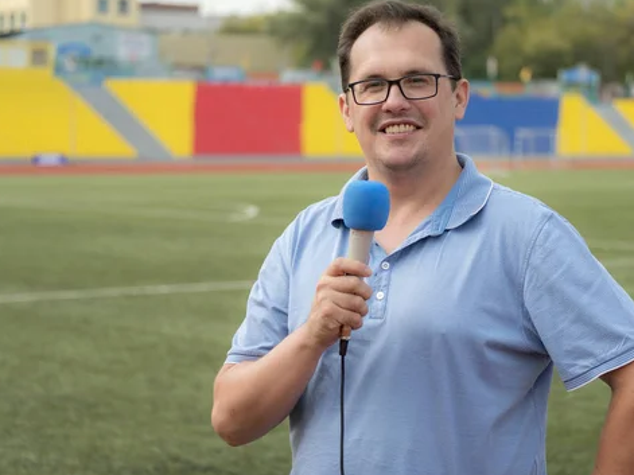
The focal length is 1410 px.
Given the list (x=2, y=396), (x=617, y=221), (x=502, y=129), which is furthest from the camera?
(x=502, y=129)

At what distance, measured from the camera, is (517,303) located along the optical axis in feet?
9.52

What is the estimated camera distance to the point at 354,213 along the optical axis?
266cm

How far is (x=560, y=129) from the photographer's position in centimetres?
5231

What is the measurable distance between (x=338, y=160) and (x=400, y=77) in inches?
1678

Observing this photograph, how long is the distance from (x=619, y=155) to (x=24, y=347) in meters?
45.8

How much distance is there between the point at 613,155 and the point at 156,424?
47302 mm

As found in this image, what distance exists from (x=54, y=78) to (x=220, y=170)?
23.6ft

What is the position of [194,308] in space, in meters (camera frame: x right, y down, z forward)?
(-0.95, 0.55, 10.94)

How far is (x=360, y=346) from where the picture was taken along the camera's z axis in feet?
9.52

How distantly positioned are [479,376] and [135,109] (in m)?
41.5

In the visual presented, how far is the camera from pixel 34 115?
41.2 metres

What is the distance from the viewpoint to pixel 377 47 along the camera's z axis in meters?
2.98

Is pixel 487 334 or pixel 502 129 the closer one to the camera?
pixel 487 334

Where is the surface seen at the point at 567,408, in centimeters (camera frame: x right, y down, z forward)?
(130, 89, 729)

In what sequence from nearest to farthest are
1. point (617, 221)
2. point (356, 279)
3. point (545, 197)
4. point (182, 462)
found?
point (356, 279) < point (182, 462) < point (617, 221) < point (545, 197)

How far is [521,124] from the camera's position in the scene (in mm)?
51282

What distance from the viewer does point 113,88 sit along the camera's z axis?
43.9 meters

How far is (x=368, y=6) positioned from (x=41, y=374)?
5.54 metres

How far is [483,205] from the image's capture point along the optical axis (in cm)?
294

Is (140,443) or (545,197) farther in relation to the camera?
(545,197)

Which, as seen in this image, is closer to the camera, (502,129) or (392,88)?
(392,88)

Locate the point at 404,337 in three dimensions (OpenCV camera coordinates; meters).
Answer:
(0.18, 0.20, 2.86)
